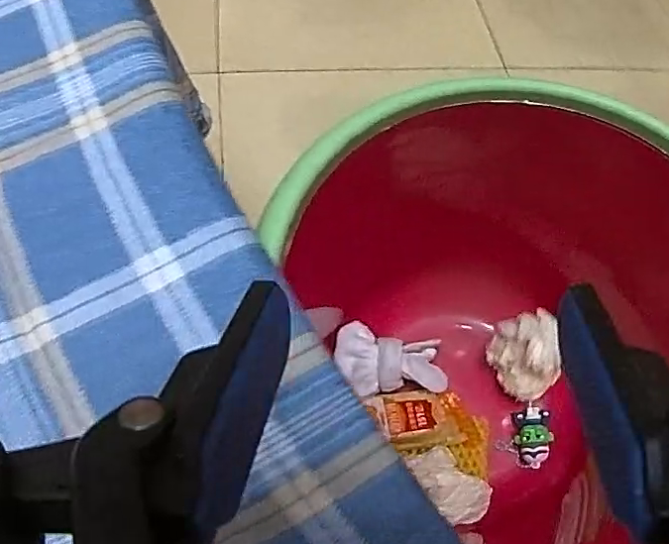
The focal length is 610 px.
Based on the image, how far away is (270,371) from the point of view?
113mm

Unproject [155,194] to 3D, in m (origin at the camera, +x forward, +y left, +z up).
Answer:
(0.208, 0.063, 0.025)

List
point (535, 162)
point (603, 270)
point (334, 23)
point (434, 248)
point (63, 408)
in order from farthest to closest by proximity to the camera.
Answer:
point (334, 23), point (434, 248), point (603, 270), point (535, 162), point (63, 408)

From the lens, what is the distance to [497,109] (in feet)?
0.949

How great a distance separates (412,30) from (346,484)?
97.4cm

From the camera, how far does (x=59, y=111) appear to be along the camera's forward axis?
21.6 centimetres

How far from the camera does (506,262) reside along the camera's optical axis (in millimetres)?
418

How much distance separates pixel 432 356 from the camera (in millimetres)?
460

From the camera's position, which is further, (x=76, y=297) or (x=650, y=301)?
(x=650, y=301)

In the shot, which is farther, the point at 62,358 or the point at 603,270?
the point at 603,270

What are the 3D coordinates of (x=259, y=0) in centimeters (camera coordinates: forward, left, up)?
(98.9, 14.4, 46.6)

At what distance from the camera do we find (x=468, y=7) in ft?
3.463

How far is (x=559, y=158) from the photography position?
31.4 cm

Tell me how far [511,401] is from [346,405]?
309mm

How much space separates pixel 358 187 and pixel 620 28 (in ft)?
3.606

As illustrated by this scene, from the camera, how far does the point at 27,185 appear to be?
202mm

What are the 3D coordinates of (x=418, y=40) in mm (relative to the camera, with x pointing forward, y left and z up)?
(1001, -143, 402)

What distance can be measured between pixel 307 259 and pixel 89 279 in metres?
0.122

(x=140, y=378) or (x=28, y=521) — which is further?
(x=140, y=378)

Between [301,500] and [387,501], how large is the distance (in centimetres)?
2.5

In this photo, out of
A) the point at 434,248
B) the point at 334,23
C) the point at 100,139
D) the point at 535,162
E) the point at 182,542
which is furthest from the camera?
the point at 334,23

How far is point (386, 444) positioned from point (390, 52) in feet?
2.964

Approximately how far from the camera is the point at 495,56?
1.008m
